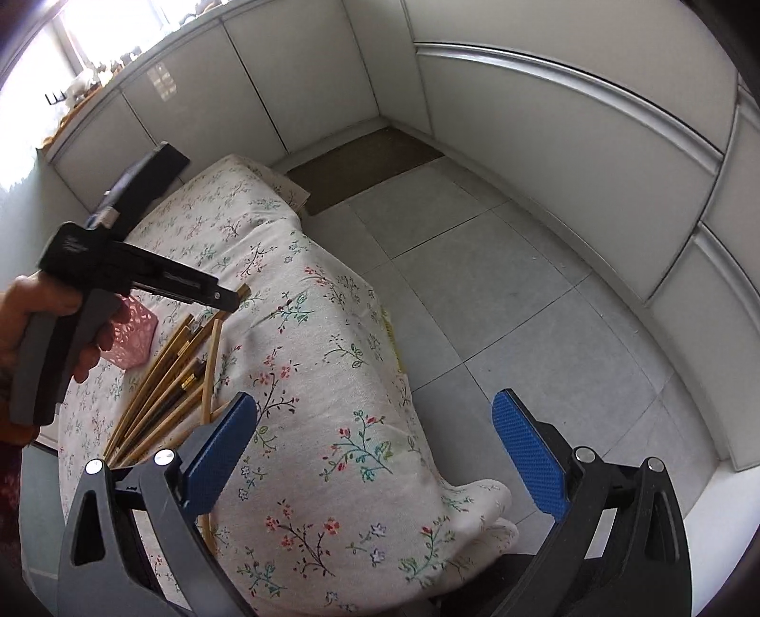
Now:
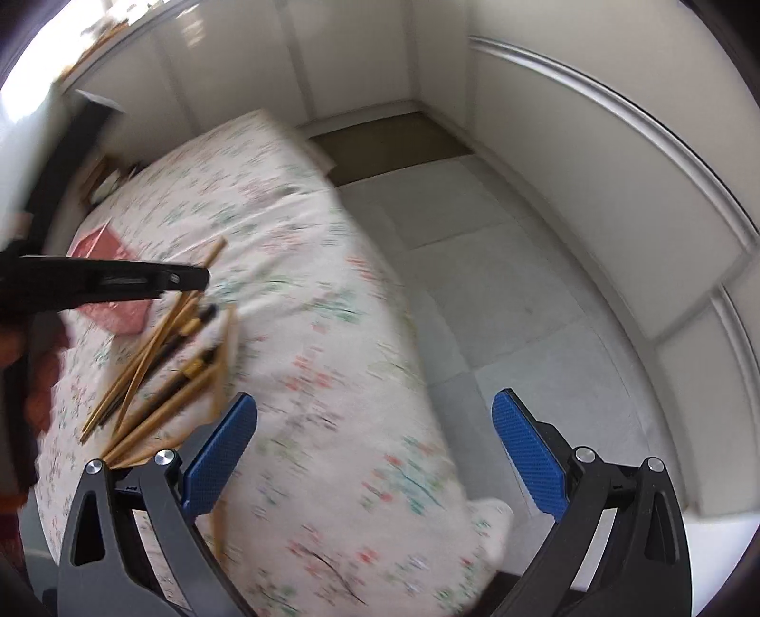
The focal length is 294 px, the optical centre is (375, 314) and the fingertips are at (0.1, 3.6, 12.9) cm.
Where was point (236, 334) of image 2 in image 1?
[220, 347]
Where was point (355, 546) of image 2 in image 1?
[320, 518]
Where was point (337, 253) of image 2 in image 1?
[294, 266]
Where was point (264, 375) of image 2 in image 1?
[242, 376]
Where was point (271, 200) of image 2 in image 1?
[244, 233]
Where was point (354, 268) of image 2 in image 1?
[309, 276]
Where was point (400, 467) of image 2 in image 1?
[352, 438]
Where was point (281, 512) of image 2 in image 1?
[259, 492]
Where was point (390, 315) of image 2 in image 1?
[341, 310]
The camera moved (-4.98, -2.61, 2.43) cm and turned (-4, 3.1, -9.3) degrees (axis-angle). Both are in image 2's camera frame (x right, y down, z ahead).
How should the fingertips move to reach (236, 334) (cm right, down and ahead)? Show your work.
Match in image 1: (220, 347)
Lens distortion: too large to triangulate
Depth by eye ≈ 21.2 cm
Right of the camera ≈ -10.9 cm
Down from the camera ≈ 1.6 cm
Offset = (right, down, depth) - fingertips = (-10.9, 1.6, 21.2) - (0.1, 3.6, 12.9) = (-11.0, -2.0, 8.3) cm
Is that point where the fingertips would close? no
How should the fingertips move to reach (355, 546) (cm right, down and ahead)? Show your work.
Match in image 1: (320, 518)
Lens distortion: too large to triangulate
Depth by eye ≈ 12.9 cm
Right of the camera ≈ -1.2 cm
Down from the camera ≈ 13.4 cm
Offset = (right, down, depth) - fingertips = (-1.2, 13.4, 12.9) - (0.1, 3.6, 12.9) = (-1.3, 9.8, 0.0) cm
Is that point where the fingertips would close? no
